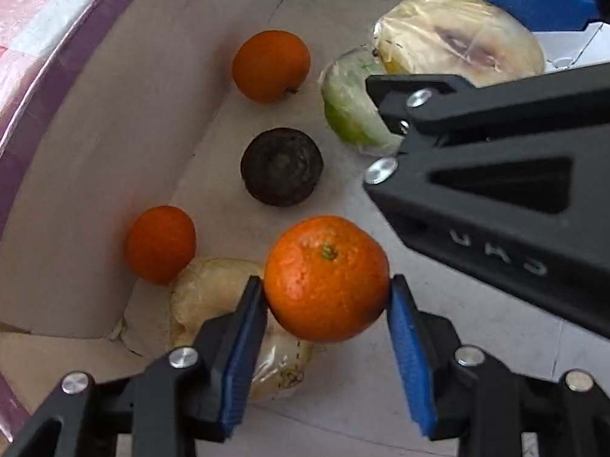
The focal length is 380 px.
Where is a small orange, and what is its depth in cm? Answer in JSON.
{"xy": [324, 281], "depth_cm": 10.2}
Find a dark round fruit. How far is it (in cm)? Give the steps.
Location: (280, 165)
Opposite edges: (261, 201), (301, 131)
Size in pixels = √((301 - 261)² + (201 - 131)²) = 81 px
Real size ≈ 4.0 cm
Depth = focal length × real size / size in pixels = 380 × 4.0 / 81 = 18.8 cm
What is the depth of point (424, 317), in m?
0.093
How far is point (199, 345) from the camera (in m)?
0.082
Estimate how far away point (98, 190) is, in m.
0.130
